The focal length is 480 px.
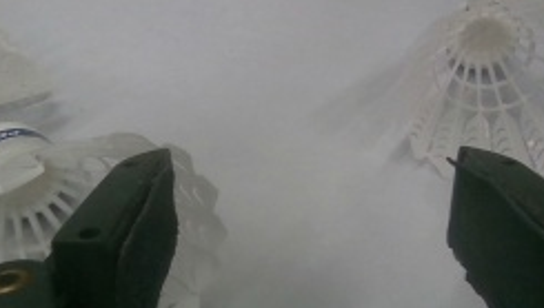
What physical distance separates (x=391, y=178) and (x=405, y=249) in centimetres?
2.7

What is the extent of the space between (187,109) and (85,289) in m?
0.12

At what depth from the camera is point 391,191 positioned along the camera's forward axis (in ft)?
0.51

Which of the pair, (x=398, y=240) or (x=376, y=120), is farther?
(x=376, y=120)

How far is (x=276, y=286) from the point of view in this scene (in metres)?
0.13

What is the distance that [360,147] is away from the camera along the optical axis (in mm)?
169

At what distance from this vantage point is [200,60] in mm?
198

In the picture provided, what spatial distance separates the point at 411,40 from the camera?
0.696 feet

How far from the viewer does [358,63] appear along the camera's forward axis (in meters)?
0.20

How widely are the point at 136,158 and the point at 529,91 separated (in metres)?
0.14

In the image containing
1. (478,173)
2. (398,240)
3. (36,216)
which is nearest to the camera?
(478,173)

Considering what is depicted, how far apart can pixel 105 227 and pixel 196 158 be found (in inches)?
3.71

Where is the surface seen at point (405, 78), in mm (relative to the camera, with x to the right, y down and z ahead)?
(54, -30, 194)

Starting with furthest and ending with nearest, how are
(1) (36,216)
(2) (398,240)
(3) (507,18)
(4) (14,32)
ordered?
1. (4) (14,32)
2. (3) (507,18)
3. (2) (398,240)
4. (1) (36,216)

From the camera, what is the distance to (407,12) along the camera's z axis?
0.745 ft

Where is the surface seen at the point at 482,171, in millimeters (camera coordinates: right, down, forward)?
(38, 3, 88)

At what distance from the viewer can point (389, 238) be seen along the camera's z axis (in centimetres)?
14.5

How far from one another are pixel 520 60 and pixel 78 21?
0.599 feet

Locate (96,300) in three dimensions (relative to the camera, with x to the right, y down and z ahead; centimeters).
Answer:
(-2.4, 2.0, 6.6)

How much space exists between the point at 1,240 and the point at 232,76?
10.8 cm

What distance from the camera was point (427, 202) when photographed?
154 mm

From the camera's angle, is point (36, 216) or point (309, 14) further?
point (309, 14)

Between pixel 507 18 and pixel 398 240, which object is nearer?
pixel 398 240
